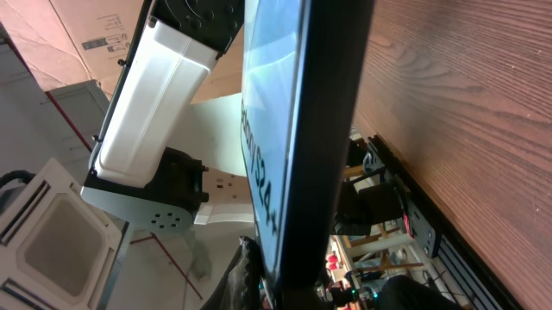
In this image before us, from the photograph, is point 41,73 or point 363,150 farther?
point 41,73

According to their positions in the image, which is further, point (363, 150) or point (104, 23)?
point (104, 23)

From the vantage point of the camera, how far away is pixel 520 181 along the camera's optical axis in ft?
0.81

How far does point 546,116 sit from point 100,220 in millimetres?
2757

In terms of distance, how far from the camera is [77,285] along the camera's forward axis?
6.084ft

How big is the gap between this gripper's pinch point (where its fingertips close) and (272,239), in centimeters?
2.6

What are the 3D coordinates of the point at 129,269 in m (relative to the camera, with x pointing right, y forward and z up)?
(-1.692, 3.267, -1.373)

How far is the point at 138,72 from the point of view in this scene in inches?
8.91

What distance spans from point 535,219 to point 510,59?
14.0 cm

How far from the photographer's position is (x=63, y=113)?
9.544ft

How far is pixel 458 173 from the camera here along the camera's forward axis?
0.33m

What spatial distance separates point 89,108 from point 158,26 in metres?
3.50

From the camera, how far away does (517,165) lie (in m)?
0.25

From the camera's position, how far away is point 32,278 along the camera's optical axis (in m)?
1.56

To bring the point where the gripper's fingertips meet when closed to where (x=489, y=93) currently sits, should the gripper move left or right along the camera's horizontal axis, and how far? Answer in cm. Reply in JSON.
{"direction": "right", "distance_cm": 20.2}

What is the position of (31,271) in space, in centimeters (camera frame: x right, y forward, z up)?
(-137.0, 156.8, -67.0)

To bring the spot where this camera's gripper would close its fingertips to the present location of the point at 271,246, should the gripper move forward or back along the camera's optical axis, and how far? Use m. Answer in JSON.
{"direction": "back", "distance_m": 0.023}

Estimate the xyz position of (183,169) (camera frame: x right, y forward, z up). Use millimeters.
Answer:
(-110, 342, -19)

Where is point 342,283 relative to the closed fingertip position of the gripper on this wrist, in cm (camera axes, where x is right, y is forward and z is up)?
(38.0, 142.8, -67.8)

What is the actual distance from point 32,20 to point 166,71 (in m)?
0.78

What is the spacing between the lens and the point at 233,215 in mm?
355

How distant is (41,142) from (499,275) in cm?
354.8

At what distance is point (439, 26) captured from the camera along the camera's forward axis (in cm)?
30.3

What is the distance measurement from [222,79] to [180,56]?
25.87 inches

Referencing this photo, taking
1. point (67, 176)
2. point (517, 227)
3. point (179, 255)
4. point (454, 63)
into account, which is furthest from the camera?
point (179, 255)

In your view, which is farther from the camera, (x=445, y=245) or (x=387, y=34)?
(x=387, y=34)

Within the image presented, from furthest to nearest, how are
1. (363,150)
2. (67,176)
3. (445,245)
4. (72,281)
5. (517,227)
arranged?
(67,176)
(72,281)
(363,150)
(445,245)
(517,227)
